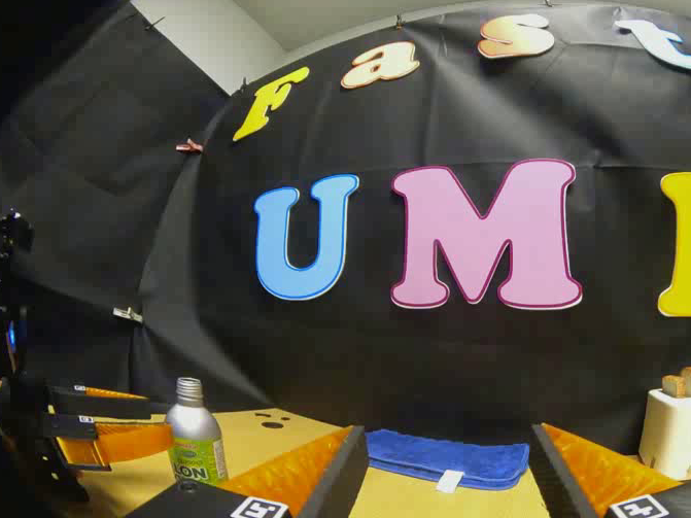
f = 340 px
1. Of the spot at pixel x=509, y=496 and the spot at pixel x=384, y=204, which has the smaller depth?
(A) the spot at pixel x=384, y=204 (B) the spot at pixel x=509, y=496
B
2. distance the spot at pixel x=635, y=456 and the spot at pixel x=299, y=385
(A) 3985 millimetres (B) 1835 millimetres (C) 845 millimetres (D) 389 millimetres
C
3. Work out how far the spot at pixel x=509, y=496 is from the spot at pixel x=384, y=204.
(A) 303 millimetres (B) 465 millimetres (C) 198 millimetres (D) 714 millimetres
D
